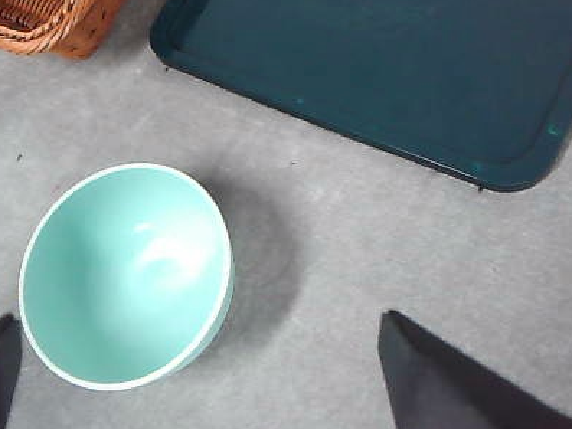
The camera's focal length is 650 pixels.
<question>Along the gripper's forward direction, how far do the fingertips have left to the bowl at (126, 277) in mm?</question>
<answer>239 mm.</answer>
<question>State the distance between the gripper fingertips and the dark teal tray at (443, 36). In mm, please.</question>
<answer>314 mm.</answer>
<question>quick check: the bowl left or right of the tool tip</question>
<answer>Left.</answer>
